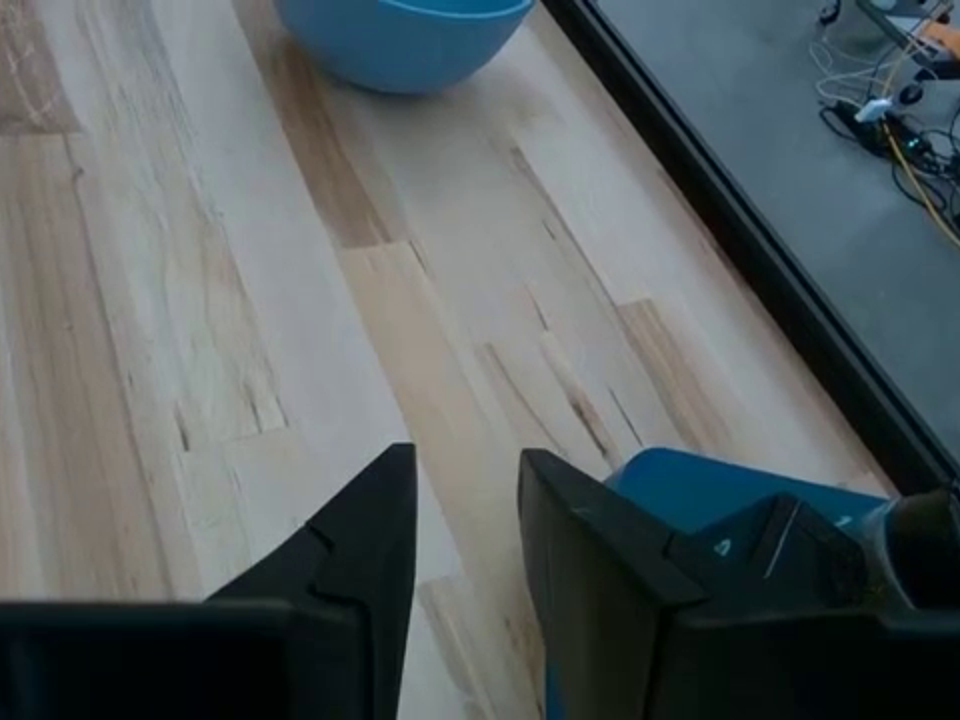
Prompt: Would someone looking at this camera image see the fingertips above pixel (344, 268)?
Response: no

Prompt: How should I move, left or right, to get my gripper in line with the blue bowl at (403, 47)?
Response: left

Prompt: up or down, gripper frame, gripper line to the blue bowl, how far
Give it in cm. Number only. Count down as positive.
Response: -8.9

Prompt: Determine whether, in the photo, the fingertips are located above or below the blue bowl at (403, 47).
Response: below

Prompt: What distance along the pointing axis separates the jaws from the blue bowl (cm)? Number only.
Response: 24.5

